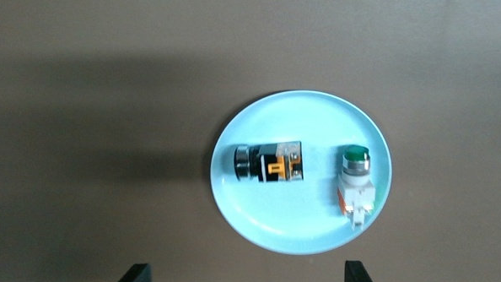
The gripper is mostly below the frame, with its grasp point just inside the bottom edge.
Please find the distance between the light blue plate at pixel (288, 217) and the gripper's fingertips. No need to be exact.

approximately 208 millimetres

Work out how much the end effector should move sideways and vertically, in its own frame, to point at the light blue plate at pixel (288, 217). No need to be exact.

right: 29 millimetres / down: 37 millimetres

